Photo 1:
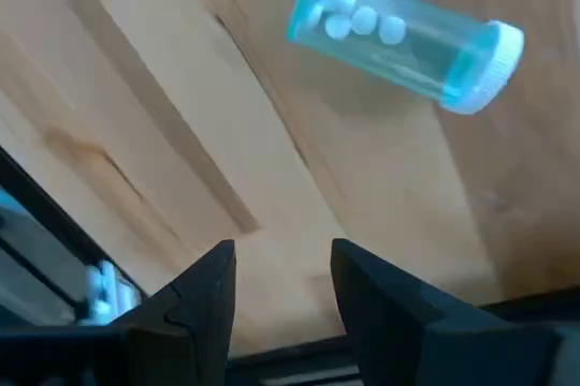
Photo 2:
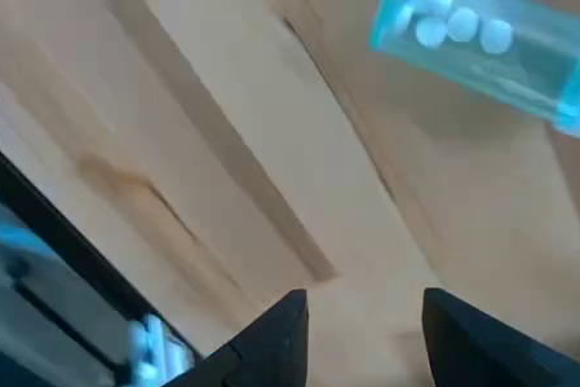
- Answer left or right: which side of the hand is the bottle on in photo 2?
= right
